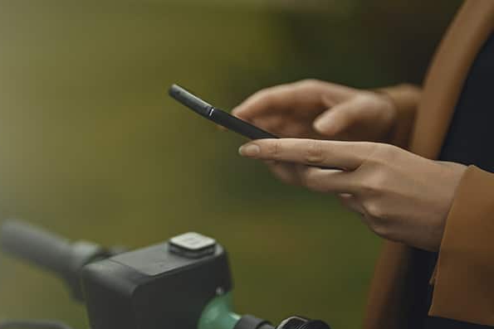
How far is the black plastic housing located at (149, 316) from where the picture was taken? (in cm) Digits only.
73.3

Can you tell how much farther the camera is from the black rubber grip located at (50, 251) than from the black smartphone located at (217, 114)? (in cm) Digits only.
21.3

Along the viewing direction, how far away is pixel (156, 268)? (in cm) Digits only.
74.7

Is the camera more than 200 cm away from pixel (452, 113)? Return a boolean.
False

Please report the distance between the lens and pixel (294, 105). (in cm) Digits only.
95.0

